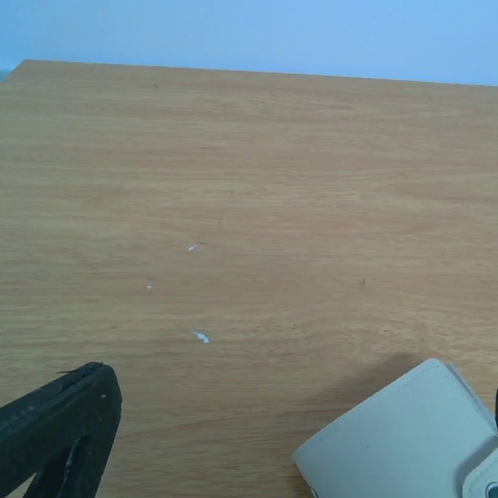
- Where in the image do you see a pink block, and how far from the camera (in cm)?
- No pink block visible.
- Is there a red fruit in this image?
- No.
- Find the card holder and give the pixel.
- (414, 441)
